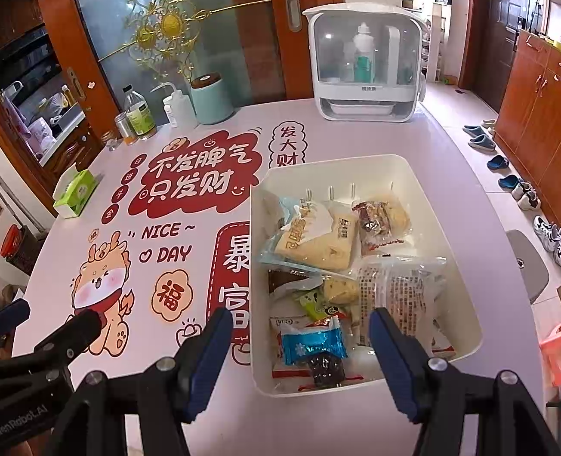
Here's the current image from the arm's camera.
Is the white plastic bin near [402, 180] more than 20 cm from where the picture was taken? True or false?
true
Q: distance between the blue wrapper near [313, 345] and the pale yellow cake pack near [322, 239]?
13 cm
please estimate depth for the pale yellow cake pack near [322, 239]
32 cm
When you look at this picture and think about how far things are from the camera, which would you say is nearer, the dark snack near [326, 371] or the spot at [224, 297]?
the dark snack near [326, 371]
Compute the norm of the vector from the dark snack near [326, 371] to the white plastic bin near [402, 180].
30 cm
Range to the blue wrapper near [313, 345]?
26 cm
